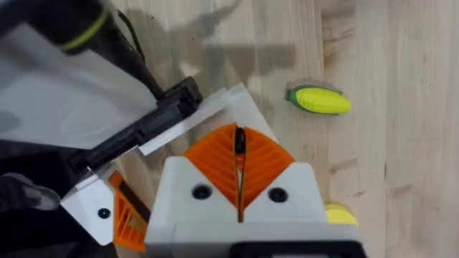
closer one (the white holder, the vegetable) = The white holder
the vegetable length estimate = 0.091 meters
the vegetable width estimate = 0.037 meters
